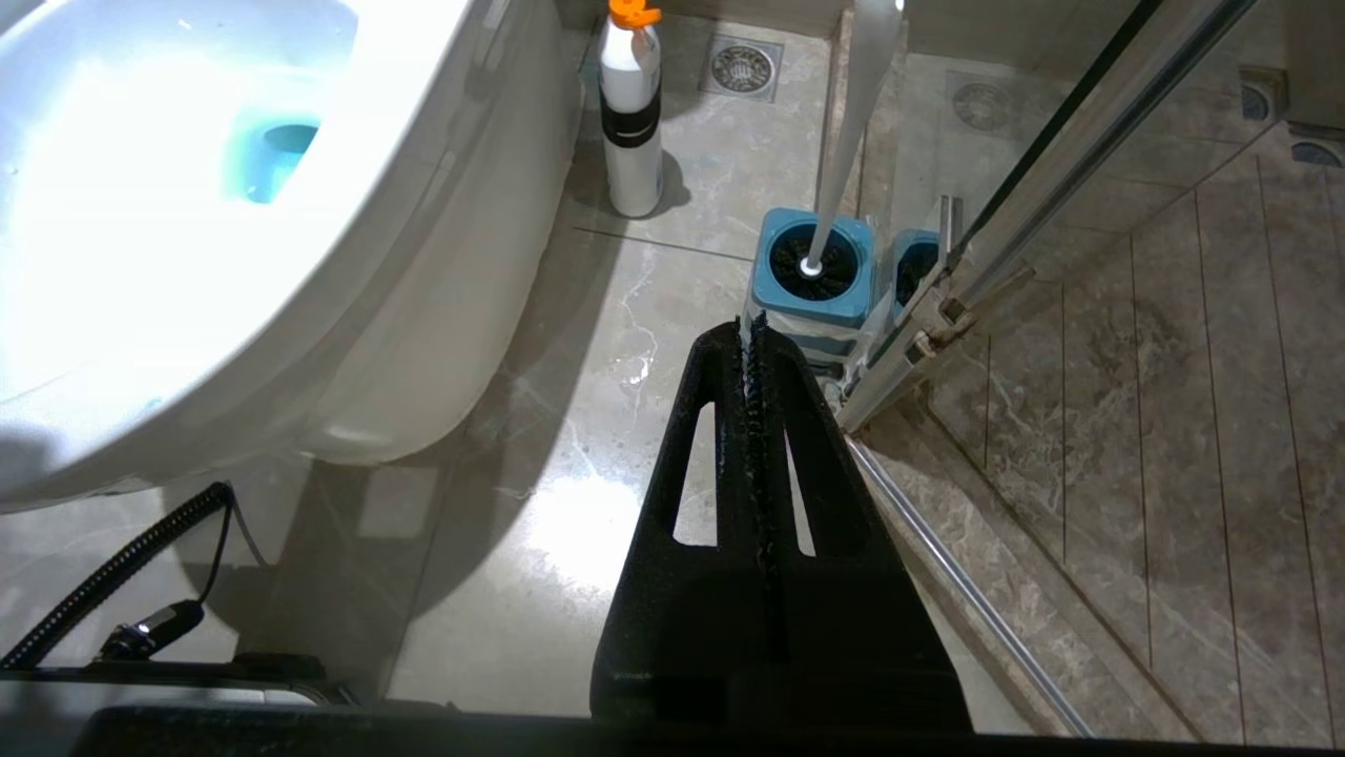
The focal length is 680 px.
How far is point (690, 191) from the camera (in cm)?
82.8
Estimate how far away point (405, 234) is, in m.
0.400
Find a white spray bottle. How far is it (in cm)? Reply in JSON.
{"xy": [633, 69], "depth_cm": 60.5}
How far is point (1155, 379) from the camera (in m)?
0.740
